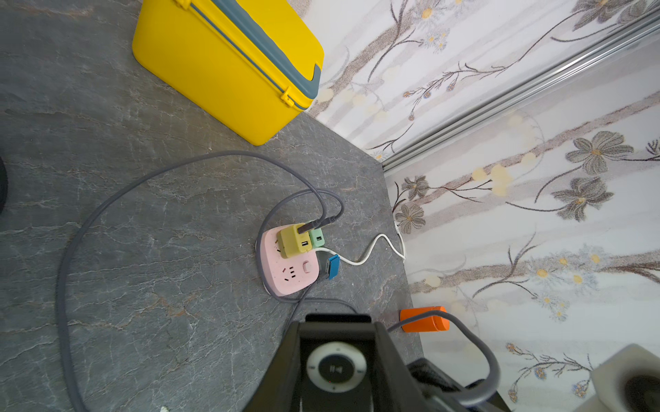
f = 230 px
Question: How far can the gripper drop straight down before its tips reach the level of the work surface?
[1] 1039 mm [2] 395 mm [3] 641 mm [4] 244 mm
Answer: 4

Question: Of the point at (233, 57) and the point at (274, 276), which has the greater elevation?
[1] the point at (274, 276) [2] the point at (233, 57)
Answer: 2

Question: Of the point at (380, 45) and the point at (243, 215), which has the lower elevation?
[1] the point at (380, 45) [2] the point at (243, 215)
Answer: 2

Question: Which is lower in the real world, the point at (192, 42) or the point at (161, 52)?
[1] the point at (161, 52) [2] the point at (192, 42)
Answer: 1

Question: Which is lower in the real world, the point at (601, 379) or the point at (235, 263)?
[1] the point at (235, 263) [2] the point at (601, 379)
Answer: 1

